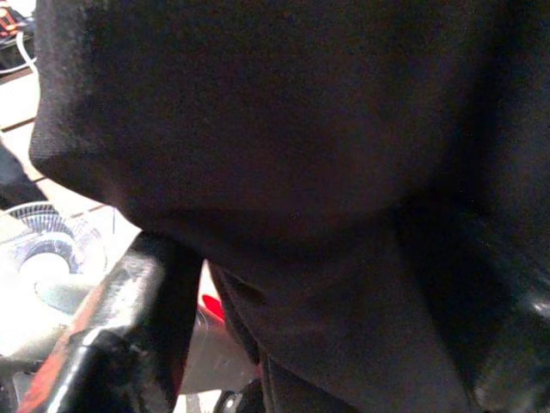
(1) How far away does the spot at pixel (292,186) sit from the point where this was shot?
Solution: 0.068 m
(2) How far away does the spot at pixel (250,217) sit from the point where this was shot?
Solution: 0.074 m
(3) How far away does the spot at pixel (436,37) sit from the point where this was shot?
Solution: 0.061 m
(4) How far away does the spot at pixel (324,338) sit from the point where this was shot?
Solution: 0.101 m
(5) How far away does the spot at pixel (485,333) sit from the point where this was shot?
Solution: 0.063 m
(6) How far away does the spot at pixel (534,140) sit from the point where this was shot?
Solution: 0.072 m
